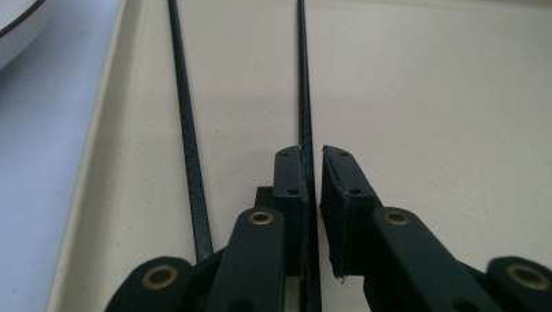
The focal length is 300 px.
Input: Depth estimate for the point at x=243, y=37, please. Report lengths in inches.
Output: Its depth is about 6.4 in.
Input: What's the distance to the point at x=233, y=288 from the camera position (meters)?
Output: 0.049 m.
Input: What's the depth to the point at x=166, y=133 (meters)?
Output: Its depth is about 0.120 m.
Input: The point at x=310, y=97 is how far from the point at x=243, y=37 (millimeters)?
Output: About 54 mm.
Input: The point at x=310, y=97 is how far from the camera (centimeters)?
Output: 14.4 cm, roughly.
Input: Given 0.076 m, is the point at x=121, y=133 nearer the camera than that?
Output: no
